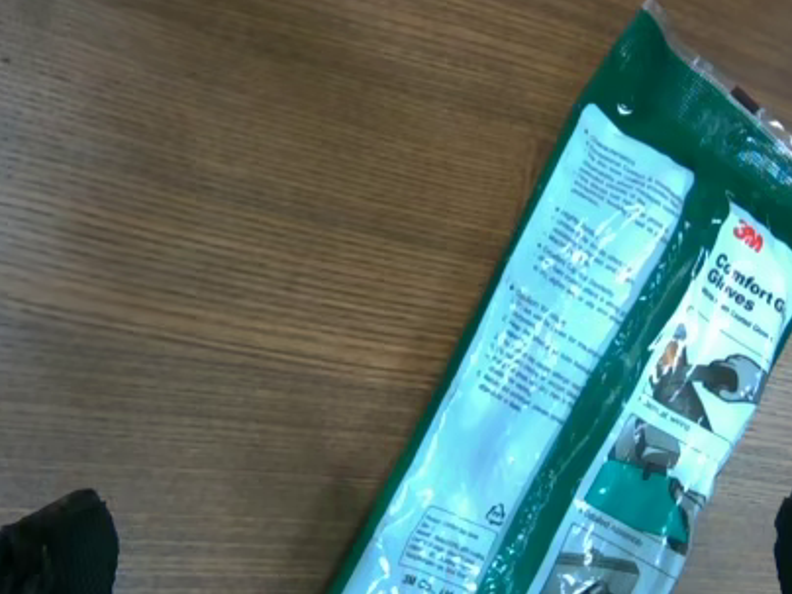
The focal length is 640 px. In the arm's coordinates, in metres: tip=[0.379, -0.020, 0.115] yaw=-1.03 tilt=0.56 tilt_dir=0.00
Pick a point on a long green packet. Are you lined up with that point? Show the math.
Long green packet: at (518, 555)
Where the gripper would land: (330, 403)
Error right in the image ≈ 0.065 m
Error up in the image ≈ -0.054 m
Image right, in the arm's axes = (cos(yaw), sin(yaw)) = (cos(-1.03), sin(-1.03)) = (0.515, -0.857)
Image up, in the arm's axes = (-sin(yaw), cos(yaw)) = (0.857, 0.515)
Move = error right × image right + error up × image up = 0.065 × (0.515, -0.857) + (-0.054) × (0.857, 0.515) = (-0.013, -0.084) m
Goal = tip + move = (0.379, -0.020) + (-0.013, -0.084) = (0.366, -0.104) m
Length of the move = √((-0.013)² + (-0.084)²) = 0.085 m
Lined up (within 0.02 m)? 0.085 ≥ 0.02, so no
